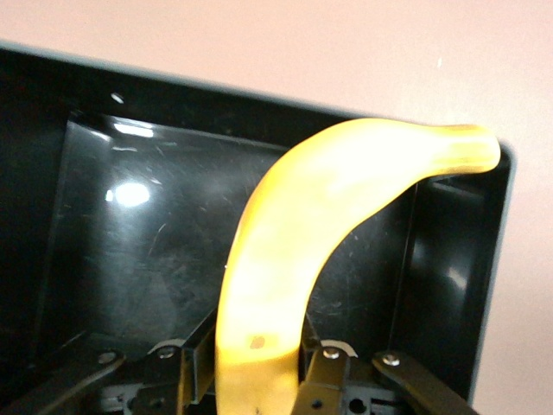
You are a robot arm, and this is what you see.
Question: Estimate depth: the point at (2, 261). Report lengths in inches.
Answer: The range from the camera to the point at (2, 261) is 8.9 inches.

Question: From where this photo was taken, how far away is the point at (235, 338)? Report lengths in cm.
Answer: The camera is separated from the point at (235, 338) by 11.6 centimetres.

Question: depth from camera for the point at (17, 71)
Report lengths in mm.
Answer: Along the camera's viewing axis, the point at (17, 71) is 196 millimetres out.

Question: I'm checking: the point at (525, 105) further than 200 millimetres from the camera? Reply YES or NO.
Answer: YES

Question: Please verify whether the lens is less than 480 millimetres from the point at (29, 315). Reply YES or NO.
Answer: YES

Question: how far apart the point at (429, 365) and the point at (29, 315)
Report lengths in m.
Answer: Between the point at (429, 365) and the point at (29, 315), the distance is 0.311 metres.

